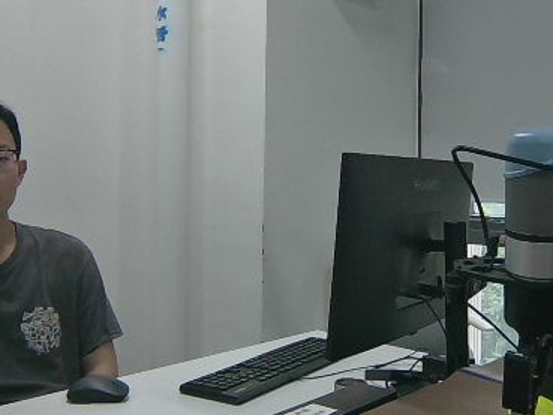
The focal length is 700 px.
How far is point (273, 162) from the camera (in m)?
2.48
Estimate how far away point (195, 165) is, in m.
2.65
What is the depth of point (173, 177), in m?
2.60
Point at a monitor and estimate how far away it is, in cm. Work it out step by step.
Pixel: (405, 206)
Edge pixels: (392, 341), (407, 157)
Span in the image = √((407 − 392)² + (341 − 157)²) = 185 px
Real span ≈ 31.8 cm
Depth = focal length × real span / span in the image = 700 × 31.8 / 185 = 120.3 cm
